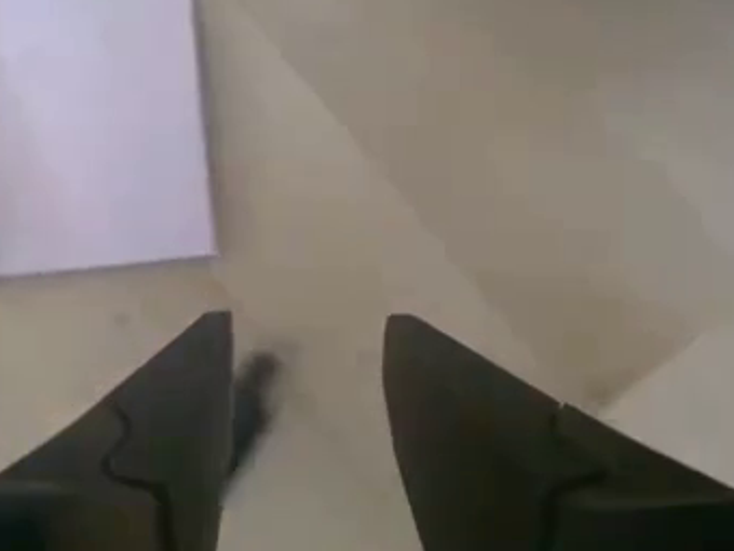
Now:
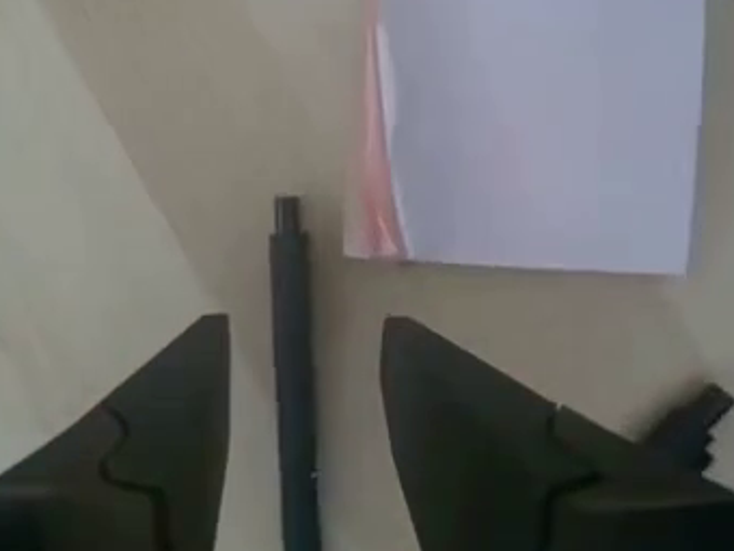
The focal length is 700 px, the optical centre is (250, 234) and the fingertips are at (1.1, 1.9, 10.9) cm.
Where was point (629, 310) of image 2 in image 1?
[186, 296]
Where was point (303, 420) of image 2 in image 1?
out of view
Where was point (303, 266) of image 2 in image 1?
out of view
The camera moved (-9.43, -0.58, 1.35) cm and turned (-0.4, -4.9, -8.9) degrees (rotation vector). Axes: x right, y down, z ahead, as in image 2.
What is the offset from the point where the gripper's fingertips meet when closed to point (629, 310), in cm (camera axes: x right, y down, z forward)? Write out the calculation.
Match in image 1: (186, 296)
Lens distortion: small
Corrected for the turn = (186, 296) rotated by (0.4, 4.9, 8.9) degrees = (237, 285)
Disparity in x = 237 - 629 = -392 px
Pixels from centre = 237 - 250 = -13 px
Depth = (focal length · move right - pixels from centre · move ahead) / disparity = (700 · (-9.43) - (-13) · 1.35) / (-392) = (-6601 - (-17.55)) / (-392) = -6583.45 / (-392) = 16.8 cm
Right of the camera = (x - centre x) · depth / focal length = (629 - 250) · 16.8 / 700 = 9.1 cm
Down from the camera = (y - centre y) · depth / focal length = (310 - 234) · 16.8 / 700 = 1.8 cm
From the fingertips = (right, down, depth) - fingertips = (9.1, 1.8, 16.8) - (1.1, 1.9, 10.9) = (8.0, -0.1, 5.9) cm
If I closed now, would that point be between the fingertips? no
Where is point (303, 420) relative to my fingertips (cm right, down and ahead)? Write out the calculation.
Match in image 1: out of view, so can't triangulate
Estimated depth ≈ 18.1 cm
Right of the camera = (x - centre x) · depth / focal length = (303 - 250) · 18.1 / 700 = 1.4 cm
Down from the camera = (y - centre y) · depth / focal length = (420 - 234) · 18.1 / 700 = 4.8 cm
From the fingertips = (right, down, depth) - fingertips = (1.4, 4.8, 18.1) - (1.1, 1.9, 10.9) = (0.3, 2.9, 7.2) cm
If I closed now, would that point be between the fingertips? no
